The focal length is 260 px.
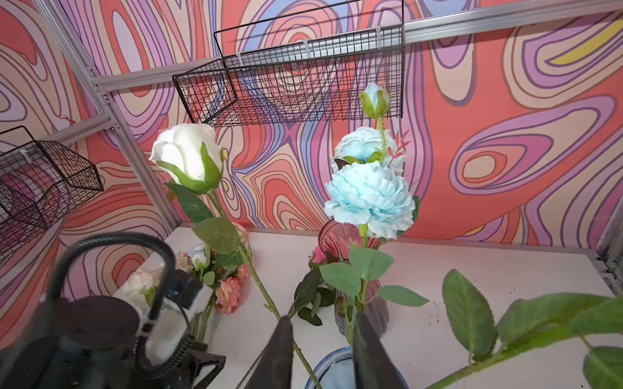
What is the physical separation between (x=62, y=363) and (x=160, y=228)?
0.81 m

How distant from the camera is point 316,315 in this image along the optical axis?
1.812ft

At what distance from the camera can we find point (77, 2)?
1.989ft

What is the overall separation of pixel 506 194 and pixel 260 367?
65.2cm

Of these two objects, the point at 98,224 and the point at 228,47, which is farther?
the point at 98,224

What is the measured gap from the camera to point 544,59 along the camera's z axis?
40.9 cm

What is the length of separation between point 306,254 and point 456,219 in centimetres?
38.6

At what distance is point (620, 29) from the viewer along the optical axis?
1.187 feet

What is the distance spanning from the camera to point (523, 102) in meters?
0.45

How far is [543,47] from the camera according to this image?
15.80 inches

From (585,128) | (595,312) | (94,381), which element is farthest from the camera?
(585,128)

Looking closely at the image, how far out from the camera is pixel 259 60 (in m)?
0.52

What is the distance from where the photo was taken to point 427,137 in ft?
1.77

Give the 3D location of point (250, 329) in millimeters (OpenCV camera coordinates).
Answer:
(-128, 265, 561)

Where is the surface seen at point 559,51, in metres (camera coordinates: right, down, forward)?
(0.405, -0.218, 0.398)

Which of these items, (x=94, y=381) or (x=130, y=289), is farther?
(x=130, y=289)

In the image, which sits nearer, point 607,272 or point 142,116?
point 607,272

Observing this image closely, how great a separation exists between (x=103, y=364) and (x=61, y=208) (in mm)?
634

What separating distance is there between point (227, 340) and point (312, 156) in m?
0.43

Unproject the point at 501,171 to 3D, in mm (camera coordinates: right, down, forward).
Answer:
(400, -47, 528)

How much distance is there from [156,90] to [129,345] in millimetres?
651

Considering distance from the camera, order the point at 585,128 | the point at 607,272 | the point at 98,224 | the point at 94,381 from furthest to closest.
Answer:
the point at 98,224, the point at 607,272, the point at 585,128, the point at 94,381

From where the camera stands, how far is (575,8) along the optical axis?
339mm
